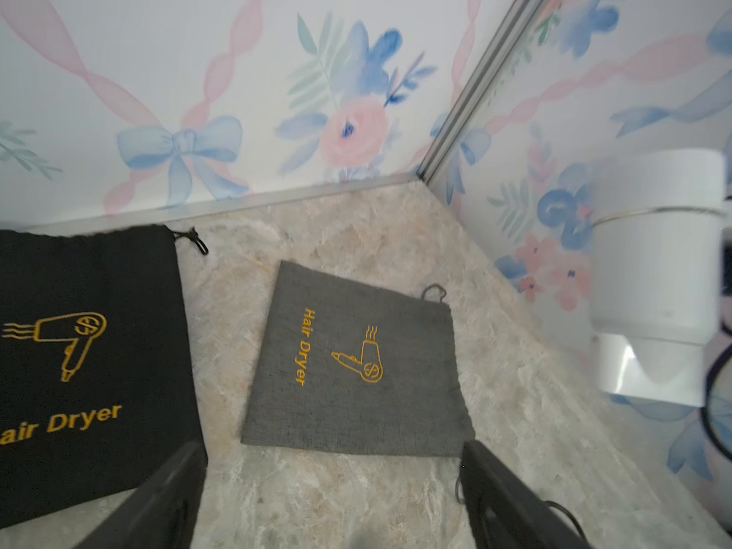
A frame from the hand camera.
How far off is the grey pouch from the hand's fingertips (centimeters)? Answer in a sentence. -> It's 27.5 centimetres.
